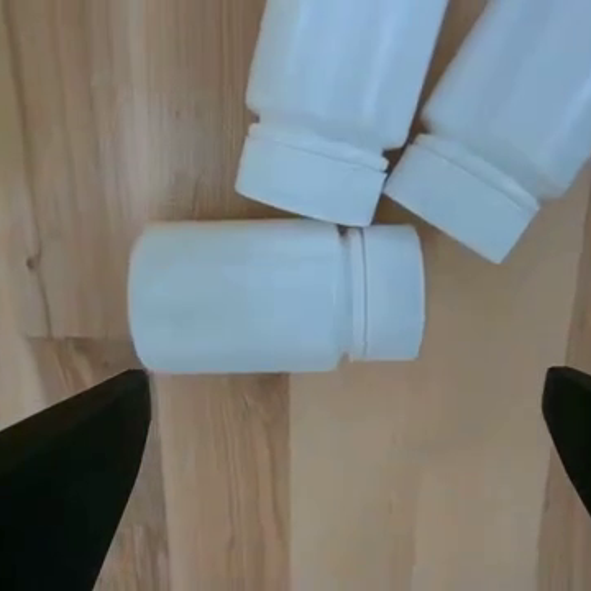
- On the wrist camera, does the arm need to shift up or down to be pointed dead at the close bottle at <342, 56>? Use a full sentence.
- From the wrist cam's viewpoint, getting the tool on the close bottle at <342, 56> means going up.
- what's the forward distance to the cap at <467, 197> from the fingertips along the tool axis
Answer in centimeters. Use a full sentence.
- For the fingertips to be even with the cap at <467, 197>, the arm must advance 2.6cm.
- Compute the lateral displacement of the close bottle at <342, 56> from the center of the fingertips. Answer in centimeters. Use a full sentence.
- The side offset from the fingertips to the close bottle at <342, 56> works out to 0.2cm to the left.
- Distance and direction, both horizontal and vertical, from the gripper's aim to the cap at <467, 197>, in centimeters? Use a full sentence.
- To center the cap at <467, 197> on the tool axis, the gripper moves 2.7cm to the right and 3.6cm up.
- In the approach direction, what's the distance between the fingertips and the close bottle at <342, 56>, in centimeters? Use a full sentence.
- Counting only the direction the gripper points, the close bottle at <342, 56> is ahead of the jaw tips by 2.5cm.
